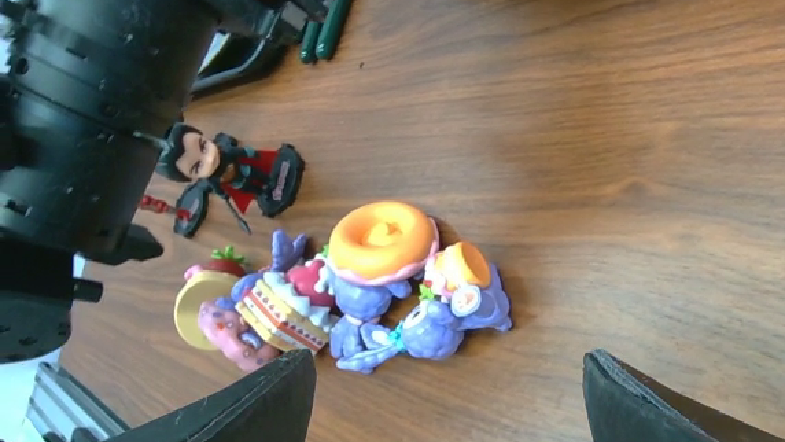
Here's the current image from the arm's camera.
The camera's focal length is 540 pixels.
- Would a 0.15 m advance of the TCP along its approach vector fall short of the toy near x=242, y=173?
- Yes
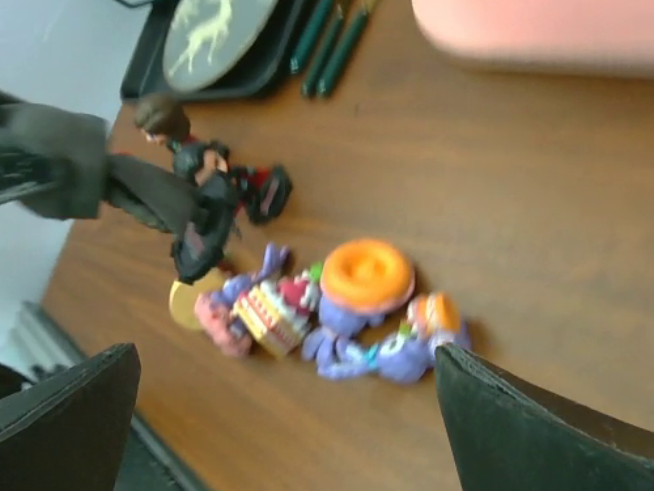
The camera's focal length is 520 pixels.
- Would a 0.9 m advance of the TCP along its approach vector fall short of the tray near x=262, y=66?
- No
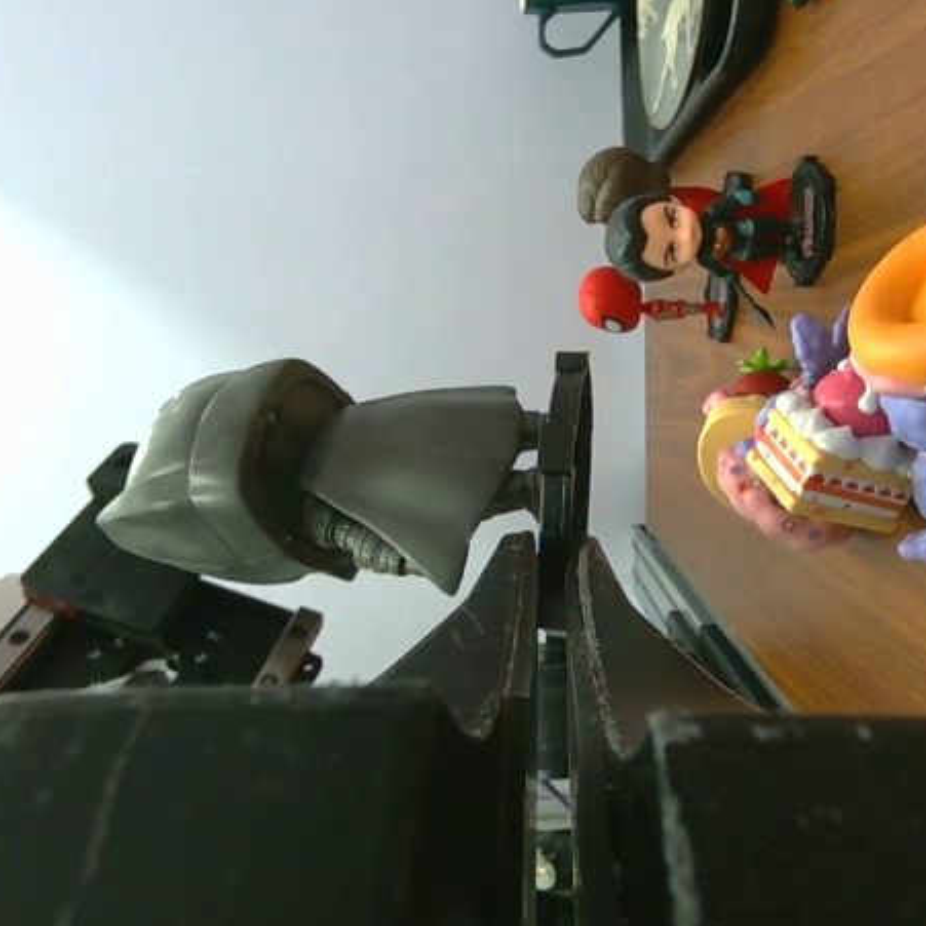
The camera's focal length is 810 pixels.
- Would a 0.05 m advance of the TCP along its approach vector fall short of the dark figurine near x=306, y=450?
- Yes
